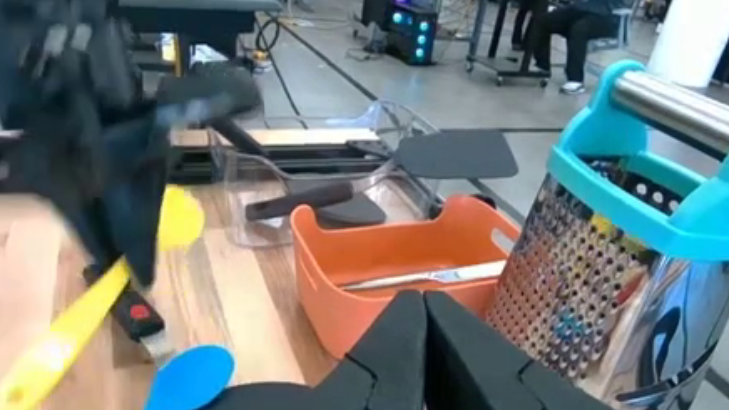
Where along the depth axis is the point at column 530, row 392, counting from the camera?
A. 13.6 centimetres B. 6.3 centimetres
B
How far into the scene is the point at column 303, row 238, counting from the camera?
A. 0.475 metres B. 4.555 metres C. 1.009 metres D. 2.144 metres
A
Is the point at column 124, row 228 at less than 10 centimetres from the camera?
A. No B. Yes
A
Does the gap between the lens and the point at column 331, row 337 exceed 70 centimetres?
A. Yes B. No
B
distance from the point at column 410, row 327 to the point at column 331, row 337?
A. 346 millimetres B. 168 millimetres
A
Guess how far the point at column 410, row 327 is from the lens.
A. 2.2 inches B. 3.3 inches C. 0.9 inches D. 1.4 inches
B
